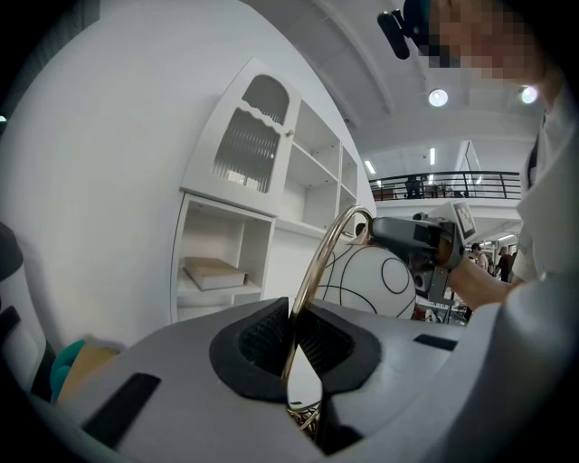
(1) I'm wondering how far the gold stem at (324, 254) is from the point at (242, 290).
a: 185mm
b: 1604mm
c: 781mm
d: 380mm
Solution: d: 380mm
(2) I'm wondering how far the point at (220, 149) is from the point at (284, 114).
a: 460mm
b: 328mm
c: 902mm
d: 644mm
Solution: b: 328mm
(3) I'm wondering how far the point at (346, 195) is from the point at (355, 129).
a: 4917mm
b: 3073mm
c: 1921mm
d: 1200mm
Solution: a: 4917mm
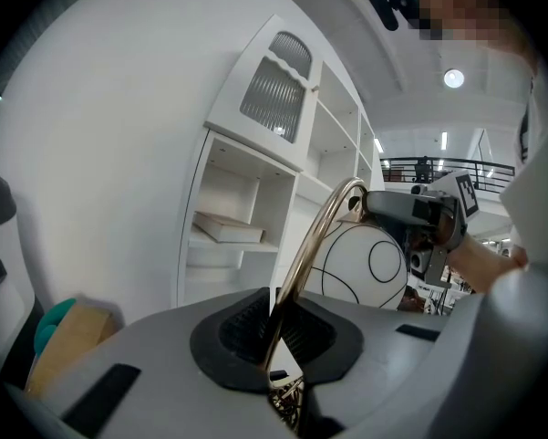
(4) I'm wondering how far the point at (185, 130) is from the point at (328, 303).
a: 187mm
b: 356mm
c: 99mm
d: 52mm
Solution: b: 356mm
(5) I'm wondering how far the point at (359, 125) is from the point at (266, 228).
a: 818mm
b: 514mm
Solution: a: 818mm
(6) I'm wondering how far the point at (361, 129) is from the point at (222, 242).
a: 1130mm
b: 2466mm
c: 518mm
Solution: a: 1130mm
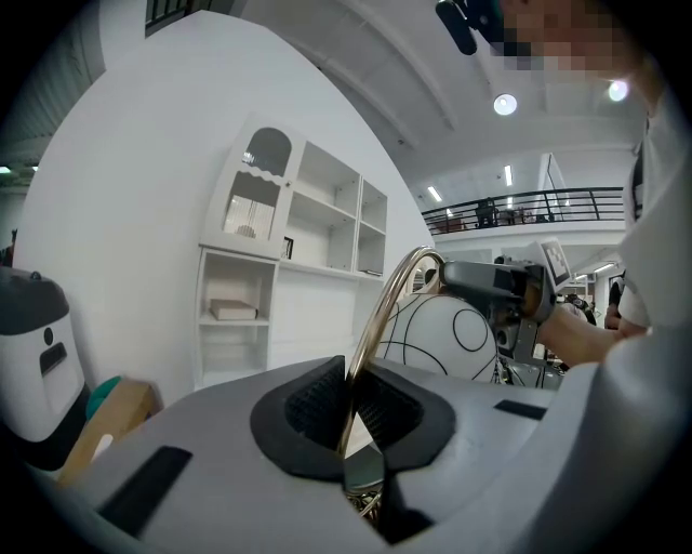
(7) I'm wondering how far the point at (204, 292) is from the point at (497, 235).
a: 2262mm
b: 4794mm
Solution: b: 4794mm
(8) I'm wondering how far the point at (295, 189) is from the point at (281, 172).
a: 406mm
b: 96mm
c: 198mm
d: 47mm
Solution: b: 96mm
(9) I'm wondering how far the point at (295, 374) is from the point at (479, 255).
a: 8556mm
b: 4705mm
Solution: b: 4705mm
